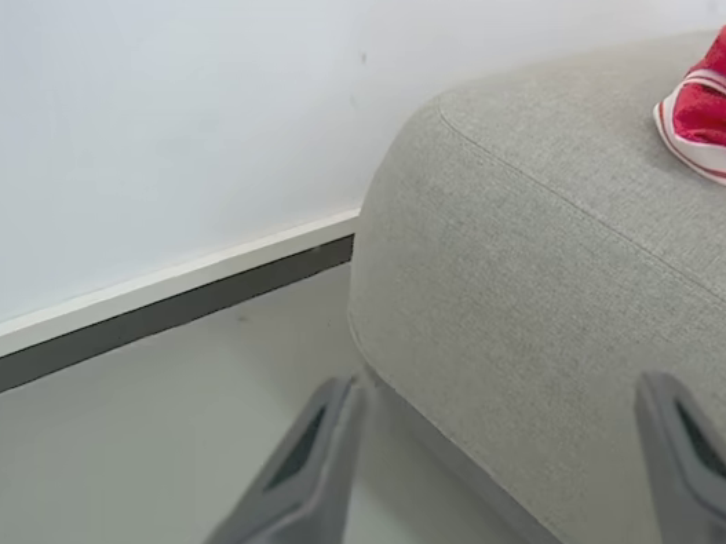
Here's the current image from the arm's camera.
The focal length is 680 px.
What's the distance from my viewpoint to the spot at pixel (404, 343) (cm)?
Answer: 52.2 centimetres
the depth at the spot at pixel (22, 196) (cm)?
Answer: 58.5 centimetres
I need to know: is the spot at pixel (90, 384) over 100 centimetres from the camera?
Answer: No
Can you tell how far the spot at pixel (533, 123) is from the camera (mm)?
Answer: 451 millimetres
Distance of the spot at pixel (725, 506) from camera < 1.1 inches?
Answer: No
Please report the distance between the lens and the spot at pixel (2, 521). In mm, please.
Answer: 555 millimetres
